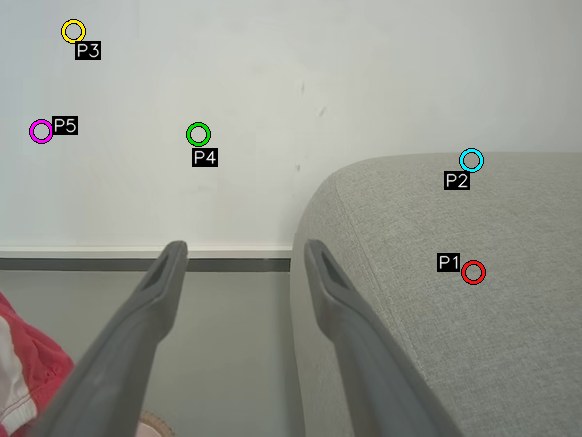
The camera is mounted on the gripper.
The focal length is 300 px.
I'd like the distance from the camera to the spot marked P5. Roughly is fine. The spot marked P5 sits about 44cm away.
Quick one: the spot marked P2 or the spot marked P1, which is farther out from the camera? The spot marked P2 lies farther out.
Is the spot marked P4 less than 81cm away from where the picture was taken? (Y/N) Y
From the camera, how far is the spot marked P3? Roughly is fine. The spot marked P3 sits about 38cm away.
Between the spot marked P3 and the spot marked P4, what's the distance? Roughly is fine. Somewhere around 21cm.
